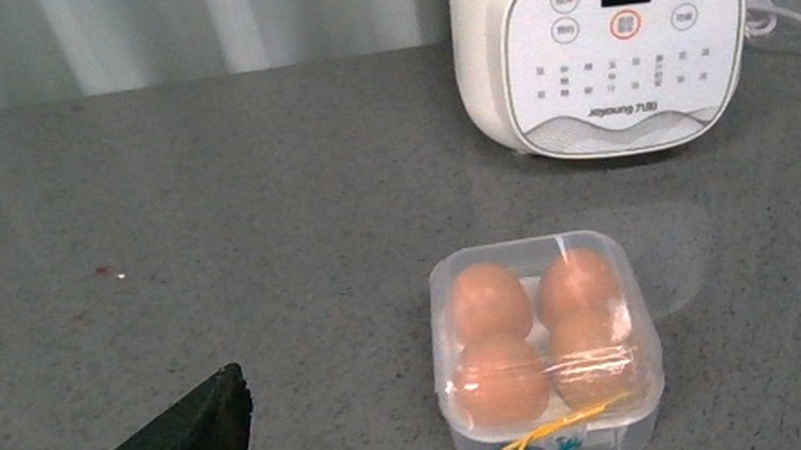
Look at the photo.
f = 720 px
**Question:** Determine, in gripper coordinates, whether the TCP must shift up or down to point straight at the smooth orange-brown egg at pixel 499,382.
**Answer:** Down.

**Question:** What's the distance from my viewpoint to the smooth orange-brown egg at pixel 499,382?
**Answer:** Around 11.7in.

